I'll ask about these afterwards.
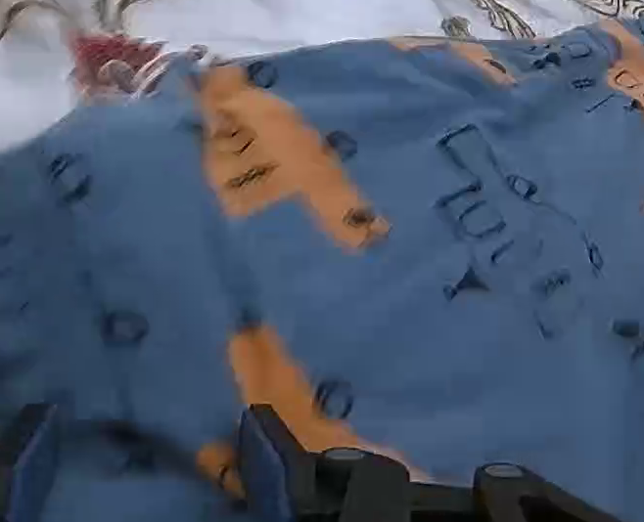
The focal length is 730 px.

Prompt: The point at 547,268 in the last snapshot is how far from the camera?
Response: about 210 millimetres

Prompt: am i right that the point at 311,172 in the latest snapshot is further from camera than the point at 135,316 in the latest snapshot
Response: yes

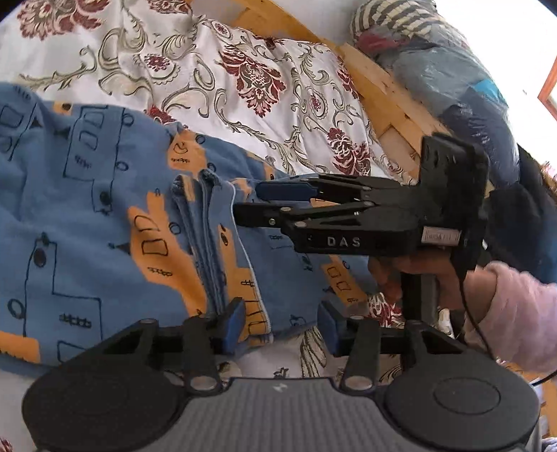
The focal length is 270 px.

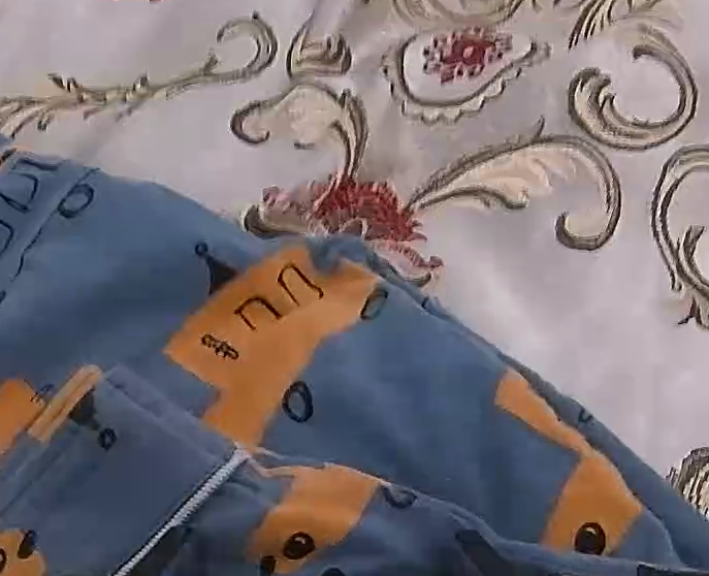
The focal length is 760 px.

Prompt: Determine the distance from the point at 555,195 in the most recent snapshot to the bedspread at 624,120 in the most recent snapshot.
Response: about 40 millimetres

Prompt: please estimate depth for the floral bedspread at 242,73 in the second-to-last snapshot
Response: about 381 millimetres

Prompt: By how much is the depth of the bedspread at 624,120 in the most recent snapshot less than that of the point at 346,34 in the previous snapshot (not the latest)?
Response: 472 millimetres

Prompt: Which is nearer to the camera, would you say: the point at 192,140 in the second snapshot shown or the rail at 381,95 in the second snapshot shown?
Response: the point at 192,140 in the second snapshot shown

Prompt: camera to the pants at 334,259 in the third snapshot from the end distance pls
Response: about 195 millimetres

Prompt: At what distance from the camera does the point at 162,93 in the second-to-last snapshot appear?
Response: about 252 millimetres

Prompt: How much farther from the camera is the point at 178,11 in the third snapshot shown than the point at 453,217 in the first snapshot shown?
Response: 122 millimetres

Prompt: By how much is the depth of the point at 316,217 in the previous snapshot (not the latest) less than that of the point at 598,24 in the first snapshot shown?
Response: 140 millimetres

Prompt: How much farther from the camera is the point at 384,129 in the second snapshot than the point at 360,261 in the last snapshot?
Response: 457 millimetres

